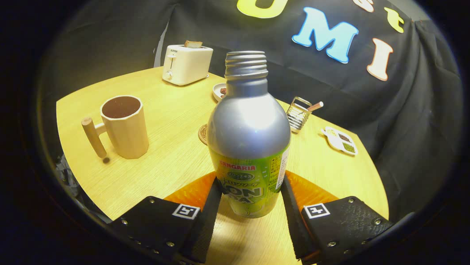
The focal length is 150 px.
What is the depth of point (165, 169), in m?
0.20
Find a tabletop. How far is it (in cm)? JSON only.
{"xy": [172, 171], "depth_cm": 20.6}
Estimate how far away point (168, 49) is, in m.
0.42
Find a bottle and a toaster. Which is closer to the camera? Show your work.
Bottle: pixel (248, 136), depth ≈ 8.0 cm
Toaster: pixel (186, 64), depth ≈ 46.0 cm
Depths: 8.0 < 46.0
Closer to the camera: bottle
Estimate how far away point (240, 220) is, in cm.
16.0
